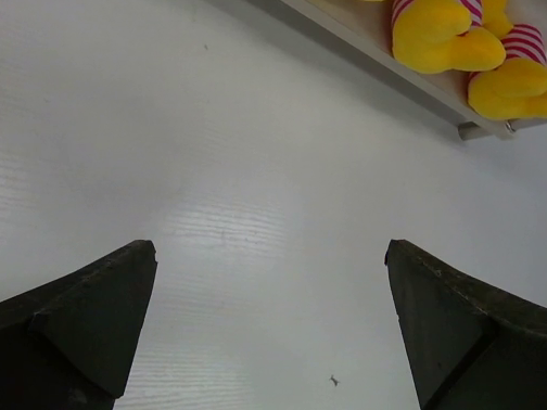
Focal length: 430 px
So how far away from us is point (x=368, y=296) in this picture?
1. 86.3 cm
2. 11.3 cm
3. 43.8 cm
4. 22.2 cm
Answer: 3.
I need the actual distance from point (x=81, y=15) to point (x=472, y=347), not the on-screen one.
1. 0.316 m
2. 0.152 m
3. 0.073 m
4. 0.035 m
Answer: 1.
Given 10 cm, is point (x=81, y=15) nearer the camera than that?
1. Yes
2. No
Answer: 2.
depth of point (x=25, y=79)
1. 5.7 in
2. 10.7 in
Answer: 2.
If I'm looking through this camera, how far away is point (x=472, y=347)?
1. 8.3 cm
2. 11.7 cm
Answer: 1.
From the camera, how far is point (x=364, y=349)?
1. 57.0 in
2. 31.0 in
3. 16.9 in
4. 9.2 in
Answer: 3.
